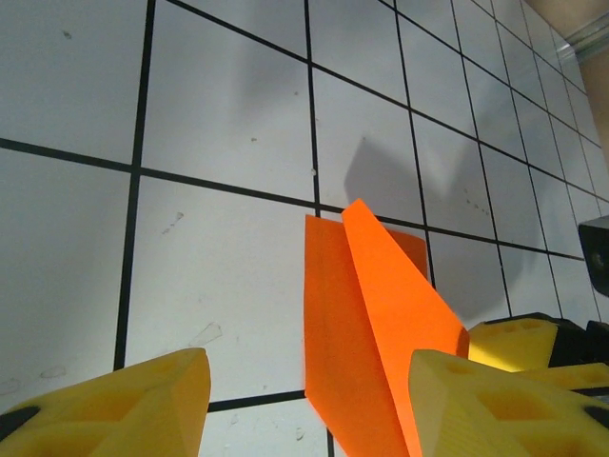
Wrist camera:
more distant: the spot at (x=601, y=314) or the spot at (x=535, y=264) - The spot at (x=601, y=314)
deeper object, the spot at (x=263, y=262) vs the spot at (x=448, y=405) - The spot at (x=263, y=262)
foreground pick, the spot at (x=397, y=403) vs the spot at (x=528, y=302) - The spot at (x=397, y=403)
